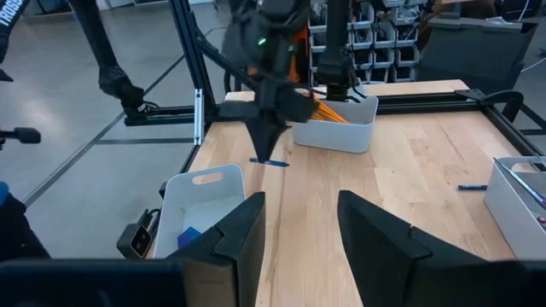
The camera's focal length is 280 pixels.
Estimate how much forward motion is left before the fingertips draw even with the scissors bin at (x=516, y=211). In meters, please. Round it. I'd say 0.24 meters.
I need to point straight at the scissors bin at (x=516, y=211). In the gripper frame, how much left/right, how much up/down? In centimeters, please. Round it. Go 34 centimeters to the right and 16 centimeters down.
